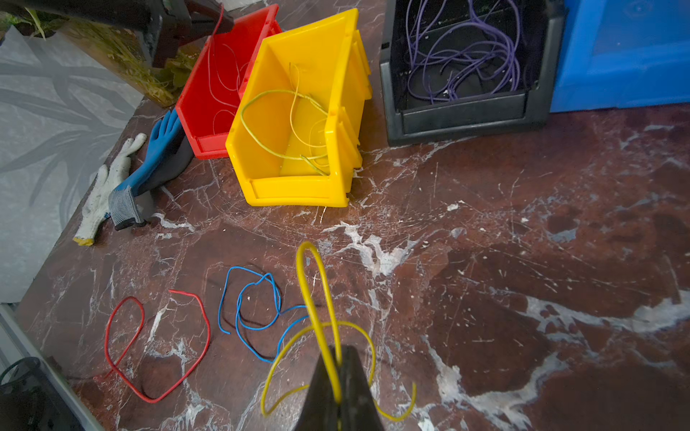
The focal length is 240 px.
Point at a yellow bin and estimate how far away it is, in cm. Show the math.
Pixel: (295, 190)
Endpoints: (297, 205), (299, 27)
Size in pixels = √((299 − 297)² + (205 − 27)²) = 178 px
Real size ≈ 18.3 cm
Depth = focal length × real size / size in pixels = 240 × 18.3 / 178 = 24.7 cm
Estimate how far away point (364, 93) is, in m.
0.280
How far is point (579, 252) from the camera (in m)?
0.172
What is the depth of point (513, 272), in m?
0.182
